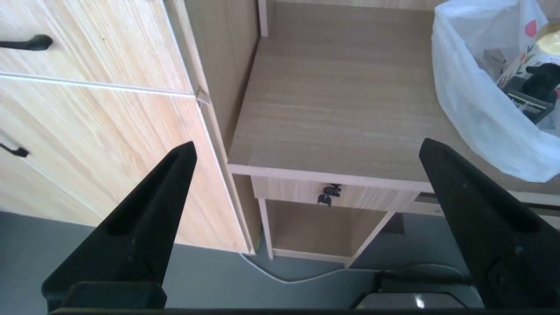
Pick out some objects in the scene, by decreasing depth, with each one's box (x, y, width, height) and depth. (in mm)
black plastic item: [0, 144, 29, 14]; 566 mm
wooden cabinet: [0, 78, 248, 173]; 506 mm
white plastic bag: [432, 0, 128, 182]; 414 mm
black plastic item: [0, 34, 53, 17]; 320 mm
wooden cabinet: [0, 0, 193, 94]; 313 mm
black plastic item: [420, 138, 140, 171]; 79 mm
black plastic item: [42, 142, 155, 170]; 73 mm

